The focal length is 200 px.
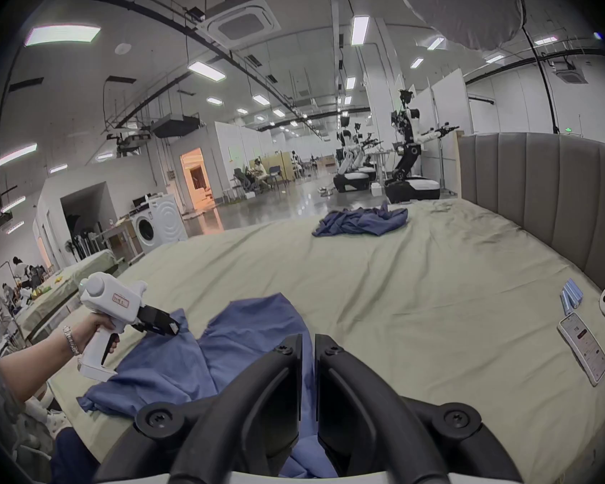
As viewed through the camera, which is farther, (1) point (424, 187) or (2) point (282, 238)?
(1) point (424, 187)

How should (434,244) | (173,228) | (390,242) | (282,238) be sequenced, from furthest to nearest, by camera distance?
(173,228) → (282,238) → (390,242) → (434,244)

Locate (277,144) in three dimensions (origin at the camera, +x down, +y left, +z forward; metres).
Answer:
(-3.704, 0.959, 7.164)

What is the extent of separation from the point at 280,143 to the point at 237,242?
7.314m

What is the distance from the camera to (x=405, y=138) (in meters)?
2.172

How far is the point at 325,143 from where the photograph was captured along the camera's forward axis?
705.6 centimetres

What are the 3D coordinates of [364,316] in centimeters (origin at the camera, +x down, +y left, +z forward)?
(13.3, -11.1, 33.8)

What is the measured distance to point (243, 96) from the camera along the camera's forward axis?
6310 millimetres

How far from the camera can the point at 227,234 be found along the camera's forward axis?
105.4 centimetres

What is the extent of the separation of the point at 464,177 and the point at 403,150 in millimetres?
1693

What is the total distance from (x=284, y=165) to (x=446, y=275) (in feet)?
23.663

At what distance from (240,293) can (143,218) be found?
293.1cm

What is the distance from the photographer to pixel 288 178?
23.204 ft

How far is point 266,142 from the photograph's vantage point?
7.180 metres

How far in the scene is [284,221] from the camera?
104.6cm

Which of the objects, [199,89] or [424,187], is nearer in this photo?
[424,187]

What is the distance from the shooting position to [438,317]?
0.286 m

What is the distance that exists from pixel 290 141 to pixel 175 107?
4.902m

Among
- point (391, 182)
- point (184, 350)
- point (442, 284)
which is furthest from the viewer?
point (391, 182)

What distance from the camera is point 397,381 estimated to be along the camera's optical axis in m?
0.209

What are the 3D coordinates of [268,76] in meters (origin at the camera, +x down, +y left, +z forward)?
(-6.359, 1.352, 6.140)

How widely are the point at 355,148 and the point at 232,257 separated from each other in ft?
12.340

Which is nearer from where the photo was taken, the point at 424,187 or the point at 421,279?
the point at 421,279
